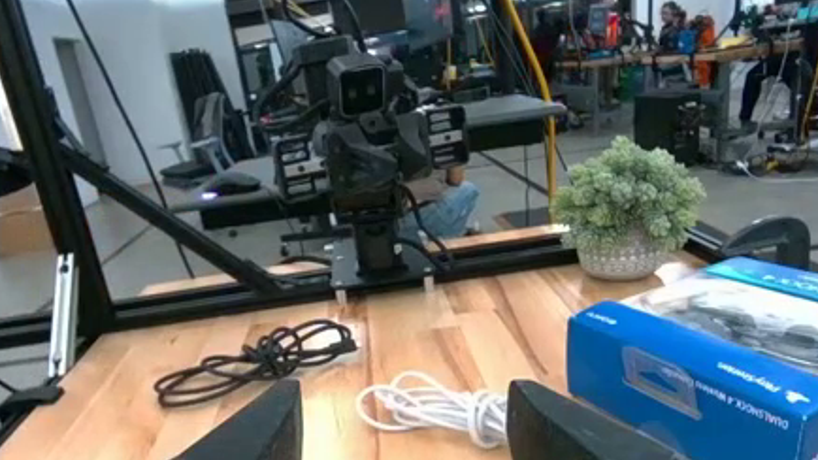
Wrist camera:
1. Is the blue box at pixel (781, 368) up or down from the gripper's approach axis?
down
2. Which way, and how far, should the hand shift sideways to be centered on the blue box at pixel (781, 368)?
0.230 m right
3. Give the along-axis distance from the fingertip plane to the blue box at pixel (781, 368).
0.211 m
